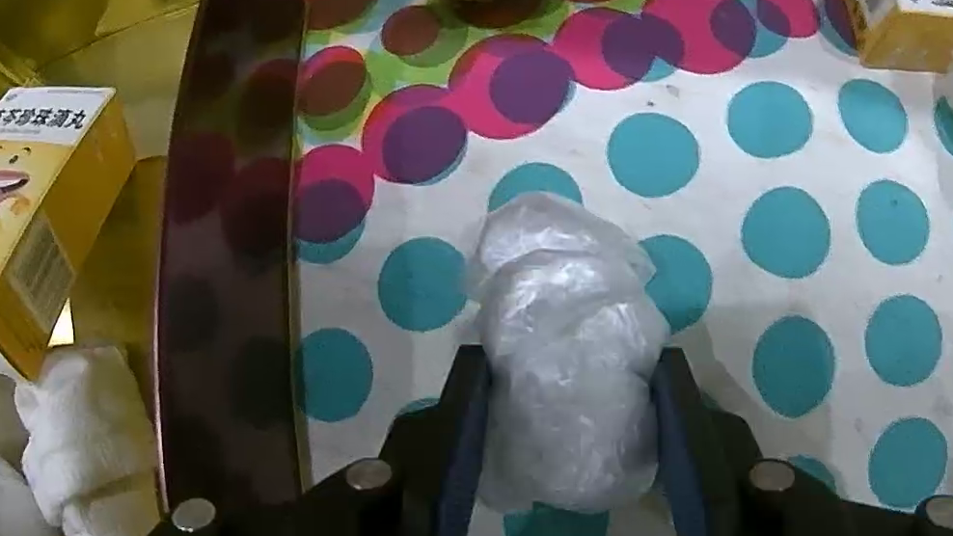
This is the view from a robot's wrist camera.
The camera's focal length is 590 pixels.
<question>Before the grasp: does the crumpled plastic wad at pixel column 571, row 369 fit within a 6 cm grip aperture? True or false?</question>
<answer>True.</answer>
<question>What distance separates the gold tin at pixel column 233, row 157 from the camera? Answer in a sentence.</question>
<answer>The gold tin at pixel column 233, row 157 lies at roughly 12.6 cm from the camera.</answer>
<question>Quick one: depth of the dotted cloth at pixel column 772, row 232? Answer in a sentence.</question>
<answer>Relative to the camera, the dotted cloth at pixel column 772, row 232 sits at a depth of 14.7 cm.</answer>
